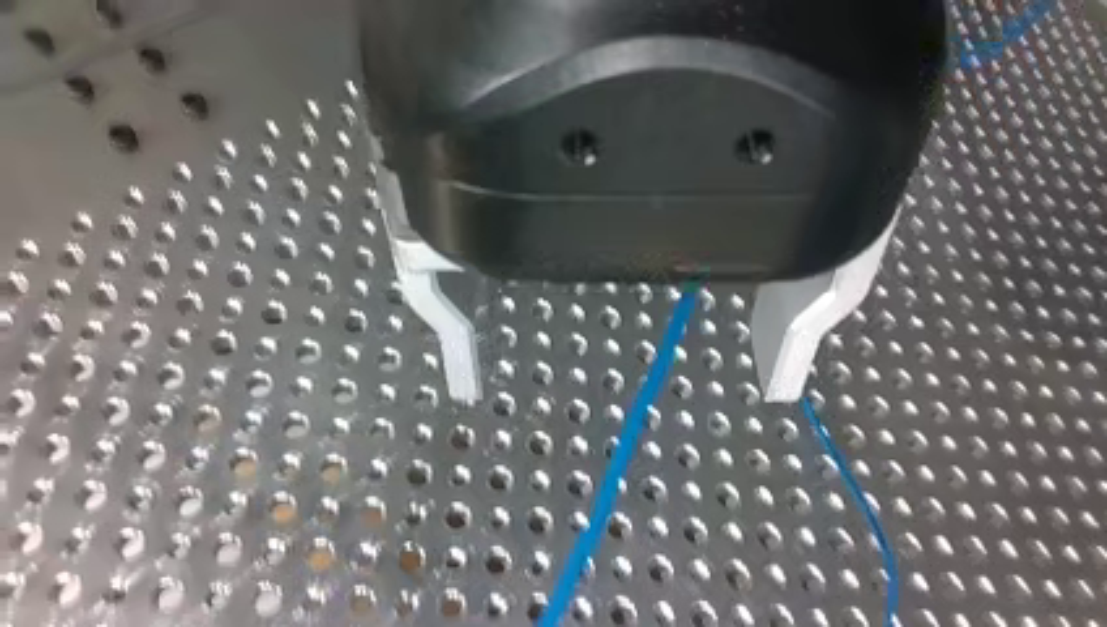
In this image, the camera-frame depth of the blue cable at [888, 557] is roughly 29.7 cm.
